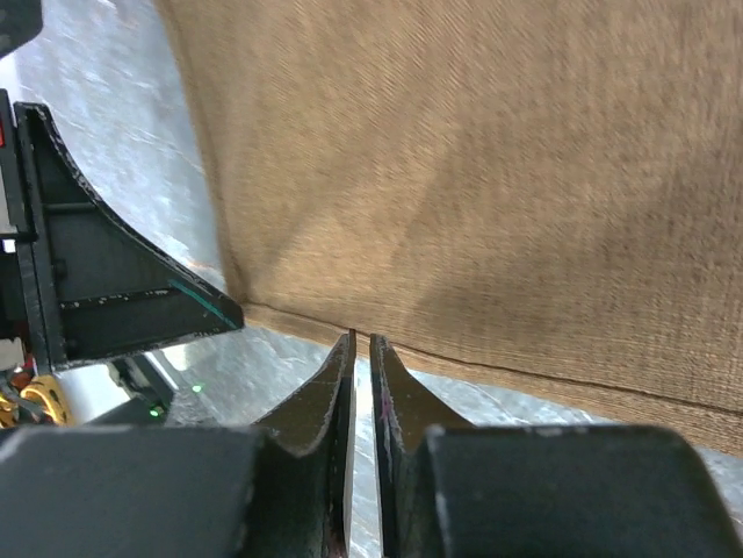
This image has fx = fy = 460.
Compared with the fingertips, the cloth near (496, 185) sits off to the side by 1.5 inches right.
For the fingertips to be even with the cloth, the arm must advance 1.0 inches.
